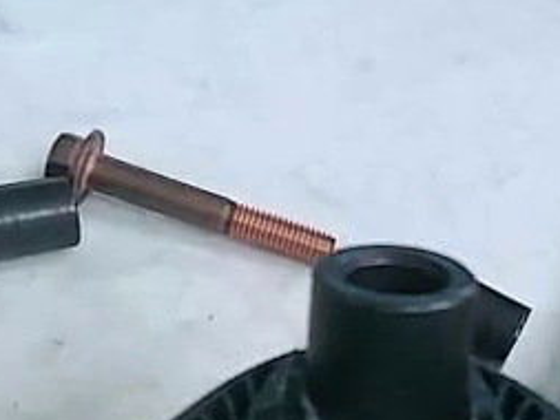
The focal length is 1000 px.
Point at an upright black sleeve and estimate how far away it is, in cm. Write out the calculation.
Location: (392, 339)
Opposite edges: (315, 407), (470, 418)
Size in pixels = sqrt((470 - 315)^2 + (418 - 407)^2) = 155 px
Actual size ≈ 2.0 cm
Distance from the camera = focal length * actual size / size in pixels = 1000 * 2.0 / 155 = 12.9 cm
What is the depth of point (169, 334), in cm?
23.7
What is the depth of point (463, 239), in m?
0.282
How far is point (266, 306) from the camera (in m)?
0.249
